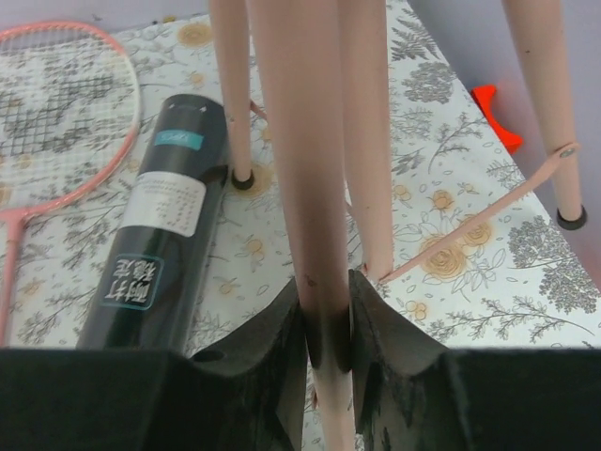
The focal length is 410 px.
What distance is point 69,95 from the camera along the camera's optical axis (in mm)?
419

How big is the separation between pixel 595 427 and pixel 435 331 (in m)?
0.30

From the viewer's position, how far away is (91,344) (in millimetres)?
248

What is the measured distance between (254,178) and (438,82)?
0.22 m

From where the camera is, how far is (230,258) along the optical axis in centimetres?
33.8

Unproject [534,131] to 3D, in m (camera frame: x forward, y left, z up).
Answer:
(0.382, -0.231, 0.093)

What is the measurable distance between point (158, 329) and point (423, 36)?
1.355 feet

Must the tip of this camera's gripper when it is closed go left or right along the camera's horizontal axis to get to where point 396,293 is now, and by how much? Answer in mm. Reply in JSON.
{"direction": "right", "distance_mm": 67}

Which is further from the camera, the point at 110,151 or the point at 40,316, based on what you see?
the point at 110,151

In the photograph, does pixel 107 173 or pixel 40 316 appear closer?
pixel 40 316

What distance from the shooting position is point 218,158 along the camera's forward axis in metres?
0.32

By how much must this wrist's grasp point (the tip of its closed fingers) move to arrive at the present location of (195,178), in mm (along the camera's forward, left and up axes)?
(155, 86, 55)

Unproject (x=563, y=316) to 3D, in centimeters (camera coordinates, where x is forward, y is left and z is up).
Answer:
(30.7, -21.1, -7.3)

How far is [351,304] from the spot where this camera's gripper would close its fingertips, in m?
0.04

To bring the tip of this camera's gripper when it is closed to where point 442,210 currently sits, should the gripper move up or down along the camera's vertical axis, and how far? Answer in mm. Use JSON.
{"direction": "up", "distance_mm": 33}

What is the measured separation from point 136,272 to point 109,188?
5.46 inches

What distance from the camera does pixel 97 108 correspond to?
1.346ft

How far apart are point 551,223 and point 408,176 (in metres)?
0.13

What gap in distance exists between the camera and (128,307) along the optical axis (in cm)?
25.6

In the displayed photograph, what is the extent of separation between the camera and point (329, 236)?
9.4 cm

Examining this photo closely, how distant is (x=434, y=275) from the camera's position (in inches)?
12.82

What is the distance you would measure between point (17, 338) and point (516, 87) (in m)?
0.49

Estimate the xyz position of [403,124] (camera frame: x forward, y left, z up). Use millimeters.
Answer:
(398, -102, 100)

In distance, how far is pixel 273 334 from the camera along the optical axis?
88 mm

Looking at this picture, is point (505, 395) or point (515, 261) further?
point (515, 261)

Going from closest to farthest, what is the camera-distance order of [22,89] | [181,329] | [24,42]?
[181,329] < [22,89] < [24,42]

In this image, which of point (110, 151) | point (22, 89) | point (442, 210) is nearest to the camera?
point (442, 210)
